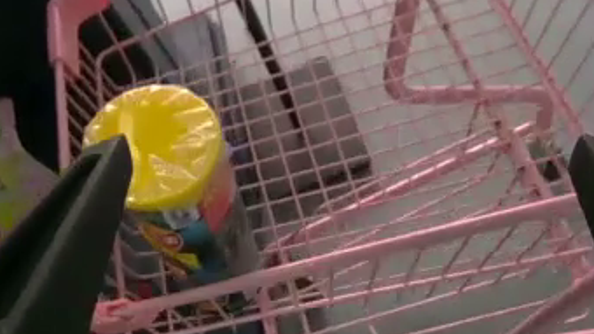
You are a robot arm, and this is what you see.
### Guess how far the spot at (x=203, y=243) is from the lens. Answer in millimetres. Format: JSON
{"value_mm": 327}

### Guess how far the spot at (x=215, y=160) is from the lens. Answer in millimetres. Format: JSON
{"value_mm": 284}

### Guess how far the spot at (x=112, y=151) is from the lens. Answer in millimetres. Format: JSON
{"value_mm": 115}

